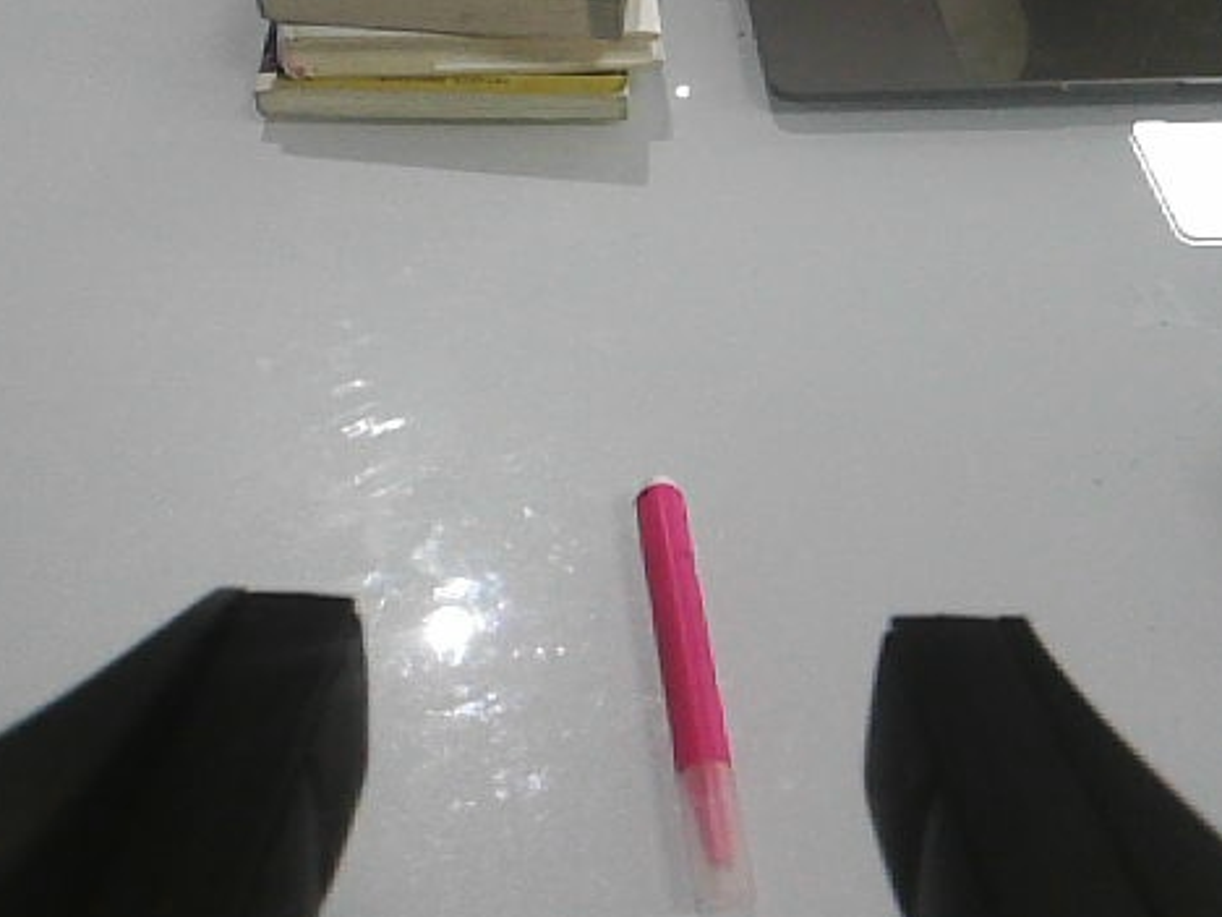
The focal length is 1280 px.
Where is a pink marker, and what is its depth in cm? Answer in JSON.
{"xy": [664, 521], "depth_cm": 39.8}
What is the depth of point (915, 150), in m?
0.54
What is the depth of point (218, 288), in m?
0.47
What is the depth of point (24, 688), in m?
0.37
